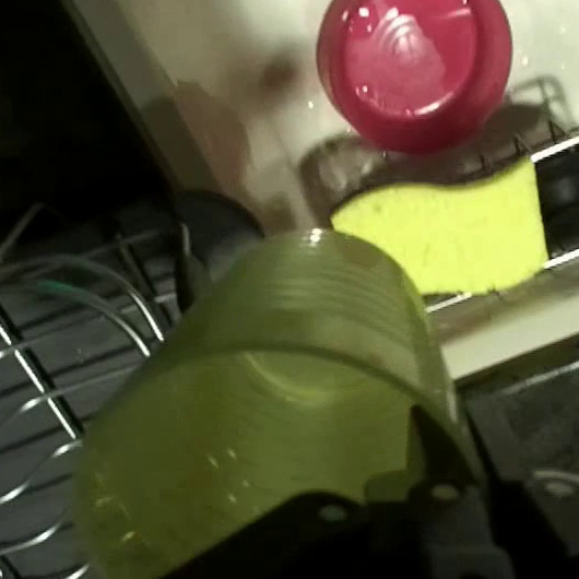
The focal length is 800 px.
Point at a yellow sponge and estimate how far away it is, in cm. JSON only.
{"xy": [461, 234], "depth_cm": 45.7}
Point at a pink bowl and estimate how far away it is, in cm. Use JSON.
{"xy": [413, 34], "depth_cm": 54.6}
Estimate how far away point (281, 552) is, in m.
0.11
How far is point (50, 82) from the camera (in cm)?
36.2
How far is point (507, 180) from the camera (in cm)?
44.2
